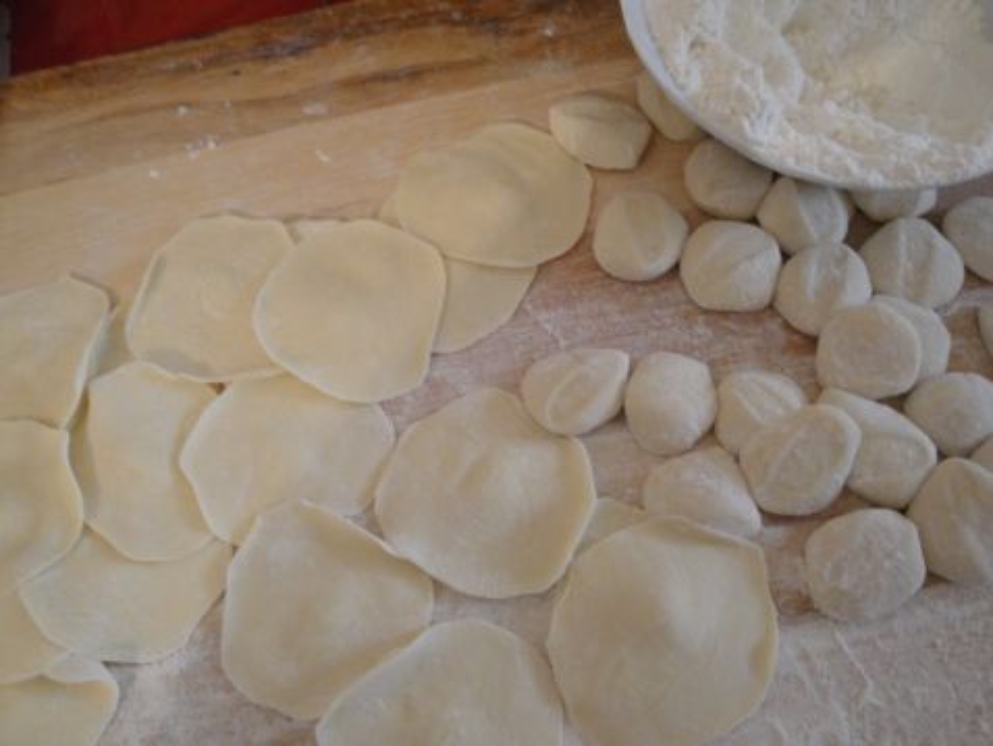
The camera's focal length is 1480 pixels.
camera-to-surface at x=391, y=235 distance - 612 millimetres
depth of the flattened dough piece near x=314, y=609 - 549 millimetres
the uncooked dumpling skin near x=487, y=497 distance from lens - 562 millimetres
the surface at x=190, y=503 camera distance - 571 millimetres
